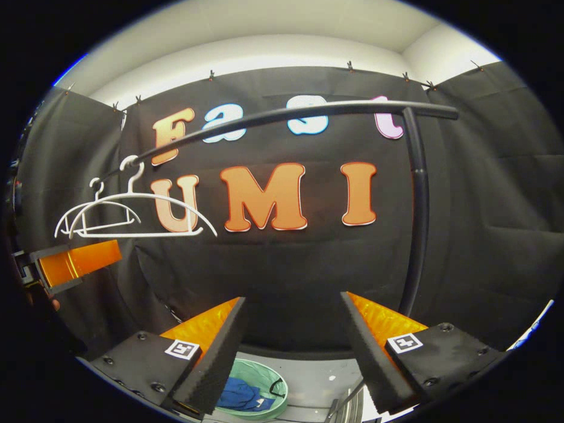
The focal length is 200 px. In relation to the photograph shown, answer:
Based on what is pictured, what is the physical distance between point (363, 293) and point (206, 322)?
90.3 centimetres

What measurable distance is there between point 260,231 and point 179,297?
698 millimetres

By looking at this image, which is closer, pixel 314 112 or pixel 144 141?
pixel 314 112

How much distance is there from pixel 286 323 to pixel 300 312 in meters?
0.13

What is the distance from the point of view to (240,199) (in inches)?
33.18

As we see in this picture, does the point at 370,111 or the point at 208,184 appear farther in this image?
the point at 208,184

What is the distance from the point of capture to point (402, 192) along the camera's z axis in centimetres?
77.1

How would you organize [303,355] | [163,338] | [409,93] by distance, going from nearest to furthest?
[163,338] → [409,93] → [303,355]

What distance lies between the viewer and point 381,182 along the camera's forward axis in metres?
0.78

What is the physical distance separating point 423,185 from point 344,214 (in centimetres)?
66.5

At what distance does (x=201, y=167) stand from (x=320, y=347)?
1358mm

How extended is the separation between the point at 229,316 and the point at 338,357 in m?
1.35

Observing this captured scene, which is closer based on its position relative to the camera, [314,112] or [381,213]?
[314,112]

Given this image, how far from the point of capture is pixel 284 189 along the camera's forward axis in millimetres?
827

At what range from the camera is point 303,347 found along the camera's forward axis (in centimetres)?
92.5

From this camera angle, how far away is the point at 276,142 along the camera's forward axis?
0.83 metres

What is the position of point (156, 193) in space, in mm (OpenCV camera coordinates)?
(-639, -107, 837)

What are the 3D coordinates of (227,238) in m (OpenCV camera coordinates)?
(-0.252, 0.139, 0.858)

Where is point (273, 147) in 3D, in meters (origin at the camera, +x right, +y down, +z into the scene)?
(-0.041, -0.328, 0.829)

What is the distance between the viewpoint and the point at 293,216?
32.58 inches

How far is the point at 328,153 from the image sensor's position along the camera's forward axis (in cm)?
80.5

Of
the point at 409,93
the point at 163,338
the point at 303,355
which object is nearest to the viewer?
the point at 163,338

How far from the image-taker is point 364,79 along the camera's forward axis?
793mm
